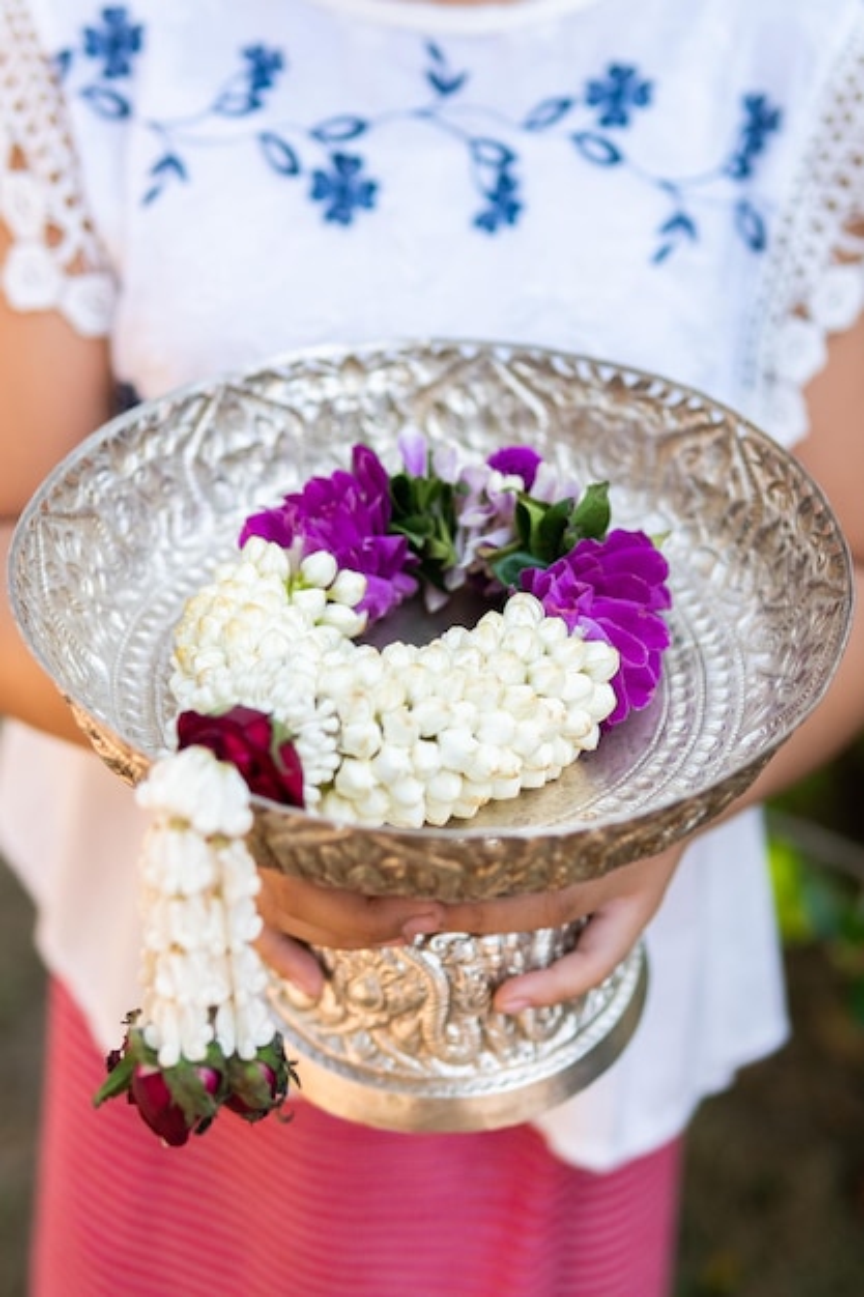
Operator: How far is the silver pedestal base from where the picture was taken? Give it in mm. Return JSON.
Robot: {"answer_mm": 677}
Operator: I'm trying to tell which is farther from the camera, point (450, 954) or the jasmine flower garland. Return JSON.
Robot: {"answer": "point (450, 954)"}
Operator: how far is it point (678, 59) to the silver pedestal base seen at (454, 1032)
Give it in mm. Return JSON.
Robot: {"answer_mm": 349}
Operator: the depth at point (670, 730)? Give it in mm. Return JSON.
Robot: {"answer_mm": 629}
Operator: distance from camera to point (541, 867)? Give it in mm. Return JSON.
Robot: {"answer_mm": 550}
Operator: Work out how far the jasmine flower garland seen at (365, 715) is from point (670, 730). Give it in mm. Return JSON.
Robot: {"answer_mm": 104}
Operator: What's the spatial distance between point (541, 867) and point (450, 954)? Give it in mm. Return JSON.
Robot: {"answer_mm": 116}
